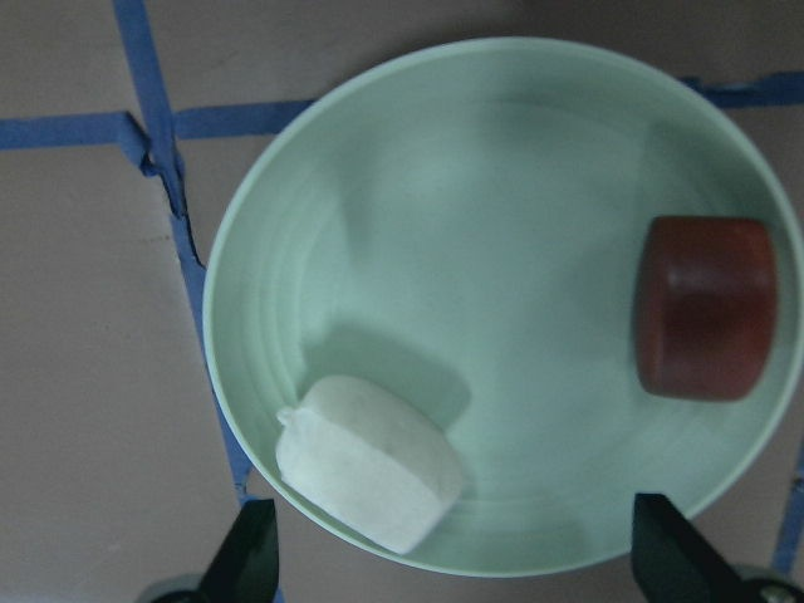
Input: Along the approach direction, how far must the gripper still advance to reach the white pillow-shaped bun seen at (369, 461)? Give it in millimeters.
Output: 31 mm
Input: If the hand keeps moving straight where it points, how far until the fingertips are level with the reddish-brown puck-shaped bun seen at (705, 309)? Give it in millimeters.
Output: 13 mm
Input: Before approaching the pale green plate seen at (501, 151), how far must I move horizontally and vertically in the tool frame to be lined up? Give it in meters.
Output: right 0.018 m and up 0.103 m
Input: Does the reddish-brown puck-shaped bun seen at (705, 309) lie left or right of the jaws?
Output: right
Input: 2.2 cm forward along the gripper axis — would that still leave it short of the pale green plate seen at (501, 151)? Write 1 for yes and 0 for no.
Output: 1
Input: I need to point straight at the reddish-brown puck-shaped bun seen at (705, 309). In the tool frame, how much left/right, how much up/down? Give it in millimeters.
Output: right 73 mm and up 55 mm
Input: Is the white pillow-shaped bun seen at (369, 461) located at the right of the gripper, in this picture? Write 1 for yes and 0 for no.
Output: 0
